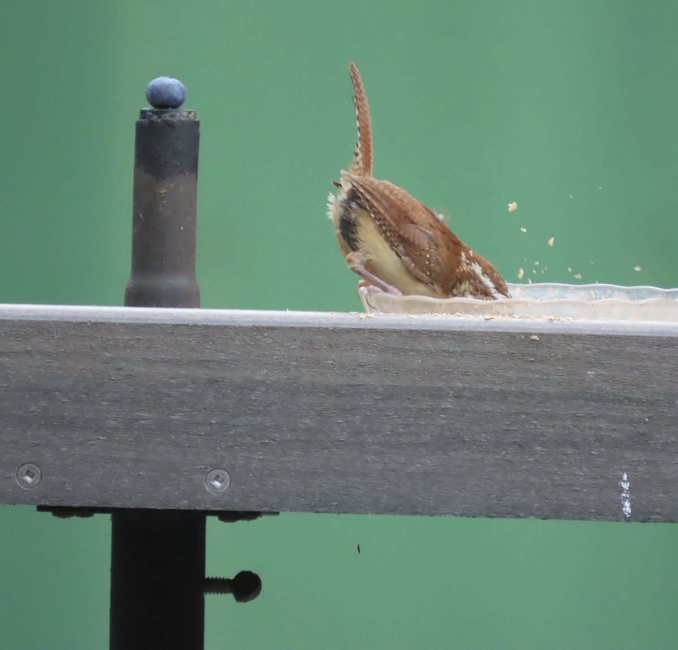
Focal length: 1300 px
Q: I'd like the distance from the camera to the bird seen at x=400, y=231.
A: 50.5 cm
